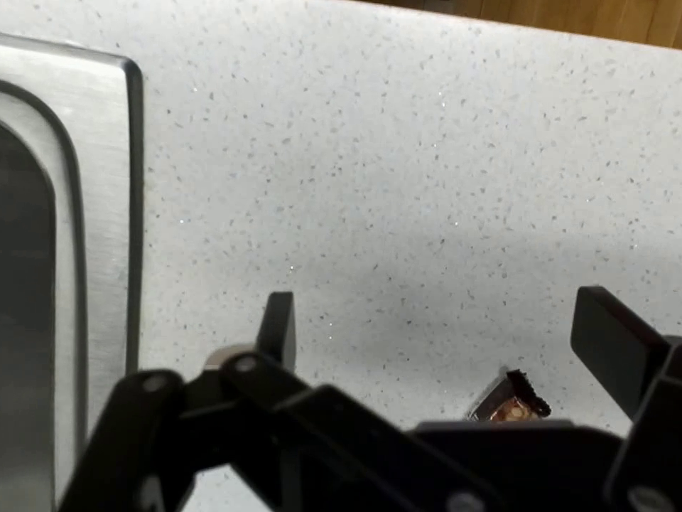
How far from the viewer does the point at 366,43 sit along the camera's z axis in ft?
0.864

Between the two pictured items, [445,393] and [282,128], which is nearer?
[282,128]

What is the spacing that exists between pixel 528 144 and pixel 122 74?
214 mm

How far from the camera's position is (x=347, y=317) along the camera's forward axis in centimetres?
30.3

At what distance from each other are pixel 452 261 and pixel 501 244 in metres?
0.029

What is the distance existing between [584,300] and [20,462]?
52.0 cm

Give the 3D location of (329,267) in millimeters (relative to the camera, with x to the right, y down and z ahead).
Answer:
(-6, 7, 295)

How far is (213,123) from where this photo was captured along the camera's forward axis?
0.273 meters

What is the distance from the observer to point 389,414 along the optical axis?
320 mm

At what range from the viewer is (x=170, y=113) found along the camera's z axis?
10.69 inches

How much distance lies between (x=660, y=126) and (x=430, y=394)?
0.196 meters

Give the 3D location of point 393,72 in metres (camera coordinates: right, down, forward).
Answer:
(0.027, -0.095, 0.267)

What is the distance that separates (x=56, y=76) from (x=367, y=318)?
0.209 metres

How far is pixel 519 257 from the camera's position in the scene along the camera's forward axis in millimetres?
294

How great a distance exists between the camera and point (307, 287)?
0.976ft

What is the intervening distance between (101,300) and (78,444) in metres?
0.098

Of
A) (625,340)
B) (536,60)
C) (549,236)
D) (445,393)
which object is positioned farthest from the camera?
(445,393)

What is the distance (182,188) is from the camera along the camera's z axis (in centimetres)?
28.2

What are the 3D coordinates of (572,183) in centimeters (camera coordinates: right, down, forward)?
(12.6, -3.9, 28.4)

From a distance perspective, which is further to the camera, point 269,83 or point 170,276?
point 170,276

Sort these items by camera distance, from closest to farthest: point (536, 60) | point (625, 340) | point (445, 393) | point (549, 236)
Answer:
point (625, 340) → point (536, 60) → point (549, 236) → point (445, 393)

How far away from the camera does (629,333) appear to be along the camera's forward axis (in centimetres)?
12.7

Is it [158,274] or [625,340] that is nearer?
[625,340]
